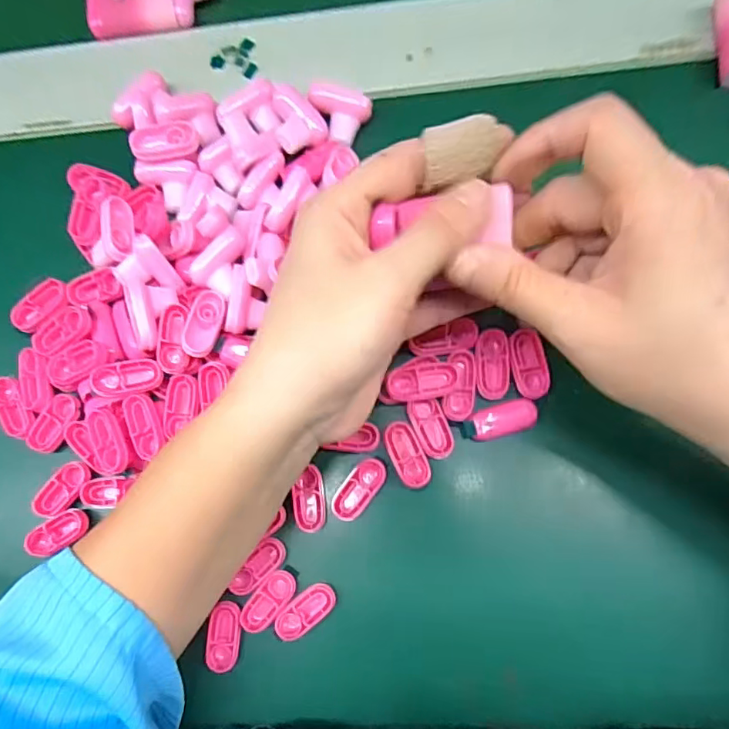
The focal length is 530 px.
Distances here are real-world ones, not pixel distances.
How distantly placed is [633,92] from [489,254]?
0.18 meters

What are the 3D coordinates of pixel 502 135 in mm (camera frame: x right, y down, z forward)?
(49, -79, 220)

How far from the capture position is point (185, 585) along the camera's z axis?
0.19m

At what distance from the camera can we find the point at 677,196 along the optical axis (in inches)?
7.19

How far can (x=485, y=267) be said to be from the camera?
209 mm

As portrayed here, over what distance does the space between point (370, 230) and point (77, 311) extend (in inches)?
6.14

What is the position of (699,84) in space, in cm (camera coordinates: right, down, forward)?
(16.8, -13.6, 32.0)

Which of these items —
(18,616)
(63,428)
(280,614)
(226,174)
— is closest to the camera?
(18,616)

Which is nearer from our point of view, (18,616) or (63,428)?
(18,616)

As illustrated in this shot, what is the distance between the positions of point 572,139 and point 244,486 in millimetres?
164

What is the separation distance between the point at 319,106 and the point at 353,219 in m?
0.13

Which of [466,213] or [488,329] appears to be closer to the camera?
[466,213]

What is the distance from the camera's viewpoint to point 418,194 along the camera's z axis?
22.3 centimetres

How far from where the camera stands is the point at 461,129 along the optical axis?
0.710 ft

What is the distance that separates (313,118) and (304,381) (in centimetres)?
17.5

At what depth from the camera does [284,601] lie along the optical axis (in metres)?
0.24

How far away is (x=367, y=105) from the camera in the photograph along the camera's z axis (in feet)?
1.01

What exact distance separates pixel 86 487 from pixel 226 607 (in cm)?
9.6

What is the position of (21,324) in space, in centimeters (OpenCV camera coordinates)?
(-18.6, -1.9, 28.3)

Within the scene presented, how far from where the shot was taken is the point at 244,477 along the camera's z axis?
0.611 feet

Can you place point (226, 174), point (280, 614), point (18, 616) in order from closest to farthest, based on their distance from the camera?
1. point (18, 616)
2. point (280, 614)
3. point (226, 174)

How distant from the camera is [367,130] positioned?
1.024 ft

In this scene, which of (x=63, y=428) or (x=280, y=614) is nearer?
(x=280, y=614)
